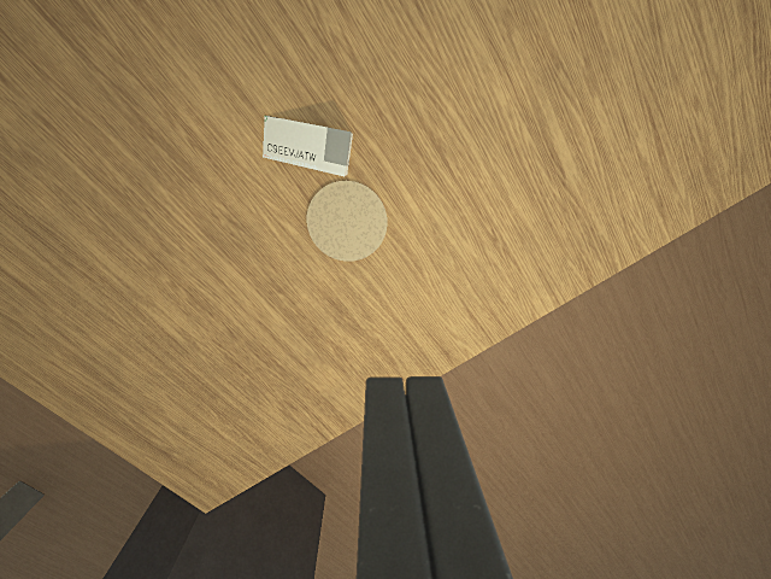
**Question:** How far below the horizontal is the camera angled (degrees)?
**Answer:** 67

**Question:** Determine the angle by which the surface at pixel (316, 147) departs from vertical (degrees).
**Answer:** 66

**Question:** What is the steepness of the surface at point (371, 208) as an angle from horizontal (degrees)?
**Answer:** 0

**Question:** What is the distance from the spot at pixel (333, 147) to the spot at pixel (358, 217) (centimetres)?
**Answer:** 8.6

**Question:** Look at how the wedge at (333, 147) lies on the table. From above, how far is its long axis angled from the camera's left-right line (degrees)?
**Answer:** 11

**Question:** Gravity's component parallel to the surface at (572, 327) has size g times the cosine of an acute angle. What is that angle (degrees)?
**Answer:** 90

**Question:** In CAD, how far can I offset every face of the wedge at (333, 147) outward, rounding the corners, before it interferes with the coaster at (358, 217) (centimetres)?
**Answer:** 0.7

